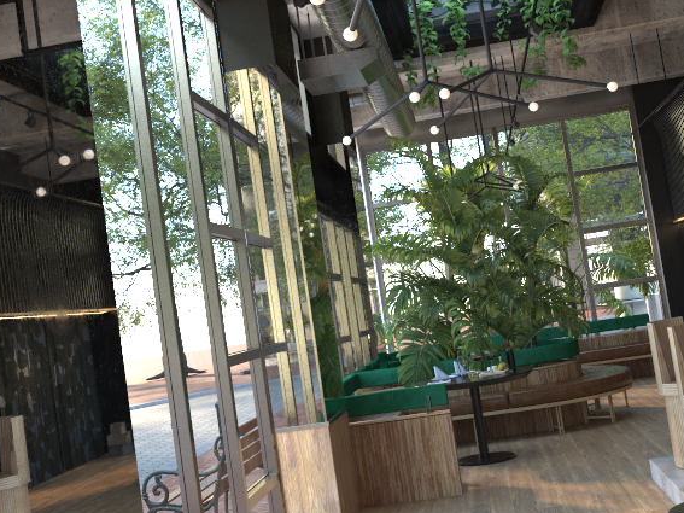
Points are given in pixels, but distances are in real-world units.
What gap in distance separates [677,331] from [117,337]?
4207 mm

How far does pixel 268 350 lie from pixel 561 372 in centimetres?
464

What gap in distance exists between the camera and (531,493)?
7831mm

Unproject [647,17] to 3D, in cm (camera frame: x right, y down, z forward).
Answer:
(316, -248, 1104)

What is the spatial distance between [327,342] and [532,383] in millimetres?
3793

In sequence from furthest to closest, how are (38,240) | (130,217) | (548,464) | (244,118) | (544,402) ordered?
(544,402) > (548,464) > (244,118) > (130,217) > (38,240)

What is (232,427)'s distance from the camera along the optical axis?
20.8ft

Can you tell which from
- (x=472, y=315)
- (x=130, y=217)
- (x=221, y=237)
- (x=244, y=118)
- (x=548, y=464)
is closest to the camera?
(x=130, y=217)

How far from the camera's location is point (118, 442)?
3.29m

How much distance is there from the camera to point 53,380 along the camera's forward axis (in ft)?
9.42

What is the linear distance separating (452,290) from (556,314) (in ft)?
3.77

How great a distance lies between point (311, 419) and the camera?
7.32 meters

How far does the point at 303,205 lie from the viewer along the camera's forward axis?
25.3 feet

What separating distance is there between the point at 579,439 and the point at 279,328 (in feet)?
12.8

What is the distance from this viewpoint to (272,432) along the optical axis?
7306mm

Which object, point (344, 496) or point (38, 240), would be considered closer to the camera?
point (38, 240)

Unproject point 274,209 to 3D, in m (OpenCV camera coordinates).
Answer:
(-0.47, -0.33, 7.40)

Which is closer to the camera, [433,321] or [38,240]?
[38,240]

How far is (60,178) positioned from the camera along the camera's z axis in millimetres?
3131

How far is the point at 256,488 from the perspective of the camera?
674cm

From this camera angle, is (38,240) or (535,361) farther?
(535,361)

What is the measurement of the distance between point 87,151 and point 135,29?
7.46 ft

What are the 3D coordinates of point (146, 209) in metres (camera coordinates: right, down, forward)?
(-0.99, -0.24, 5.42)
